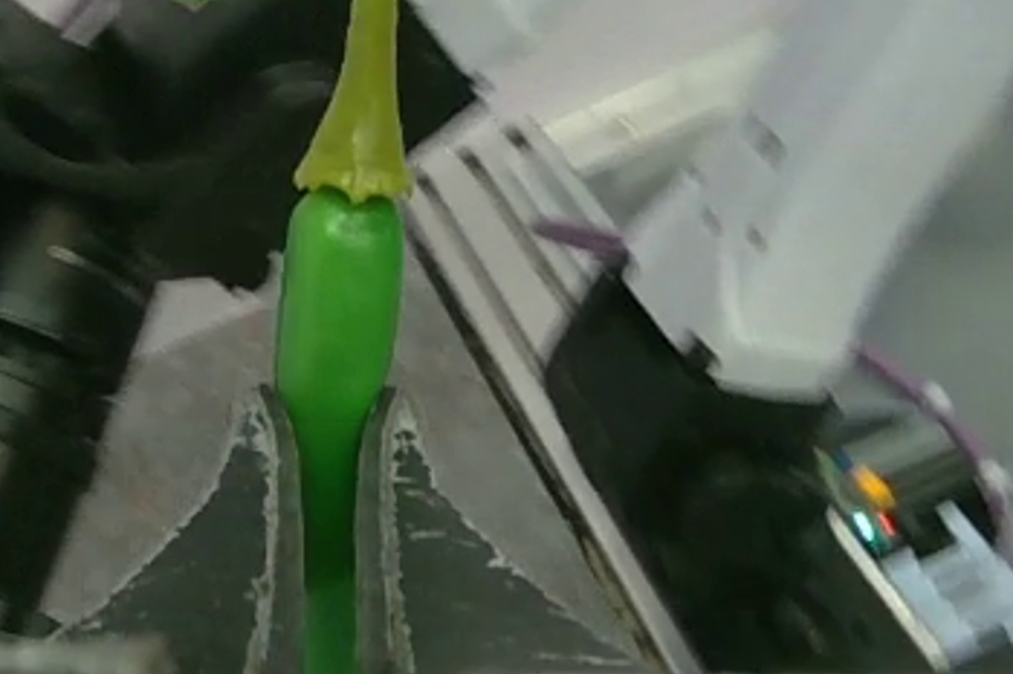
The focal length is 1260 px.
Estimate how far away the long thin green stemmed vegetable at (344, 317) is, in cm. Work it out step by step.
True span: about 1.3 cm
Edge pixels: (279, 313), (398, 321)
Span in the image = sqrt((398 - 279)^2 + (321 - 313)^2) = 119 px
Distance from the camera = focal length * true span / span in the image = 1260 * 1.3 / 119 = 13.8 cm
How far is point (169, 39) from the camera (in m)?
0.266
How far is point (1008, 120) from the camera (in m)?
0.625
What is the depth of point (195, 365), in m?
0.671
